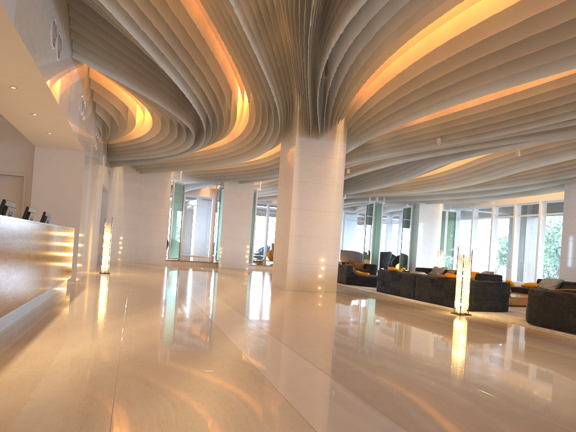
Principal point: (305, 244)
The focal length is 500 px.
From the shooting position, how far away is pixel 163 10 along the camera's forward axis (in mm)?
6307

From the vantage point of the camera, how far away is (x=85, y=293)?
26.5ft

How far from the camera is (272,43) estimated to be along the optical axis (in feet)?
22.7

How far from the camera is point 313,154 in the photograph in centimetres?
1150

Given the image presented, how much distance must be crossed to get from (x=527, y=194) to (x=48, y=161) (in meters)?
15.7

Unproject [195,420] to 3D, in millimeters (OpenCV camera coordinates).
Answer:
(-577, 923, 2621)

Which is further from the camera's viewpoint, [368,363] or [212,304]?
[212,304]

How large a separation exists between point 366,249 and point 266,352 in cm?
1941

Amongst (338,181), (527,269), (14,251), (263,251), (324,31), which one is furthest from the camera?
(263,251)

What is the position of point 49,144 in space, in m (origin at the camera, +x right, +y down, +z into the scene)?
(-4.81, -1.89, 9.38)

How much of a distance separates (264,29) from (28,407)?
544 centimetres

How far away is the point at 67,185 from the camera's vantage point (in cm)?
986

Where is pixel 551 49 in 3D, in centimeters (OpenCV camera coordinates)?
(318, -253, 644)

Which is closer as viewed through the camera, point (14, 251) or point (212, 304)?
point (14, 251)

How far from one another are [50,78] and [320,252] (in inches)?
276

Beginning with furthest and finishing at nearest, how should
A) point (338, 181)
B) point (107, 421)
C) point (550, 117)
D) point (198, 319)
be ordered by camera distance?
point (338, 181)
point (550, 117)
point (198, 319)
point (107, 421)

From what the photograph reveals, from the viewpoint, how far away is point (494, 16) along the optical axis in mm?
6344

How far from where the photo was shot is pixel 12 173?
31.9 ft

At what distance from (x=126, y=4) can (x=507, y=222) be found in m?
19.2

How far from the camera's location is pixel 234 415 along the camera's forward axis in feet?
8.99

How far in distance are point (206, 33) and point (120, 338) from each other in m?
4.86

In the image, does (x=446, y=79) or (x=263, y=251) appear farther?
(x=263, y=251)

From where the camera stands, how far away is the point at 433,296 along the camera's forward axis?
1028 cm
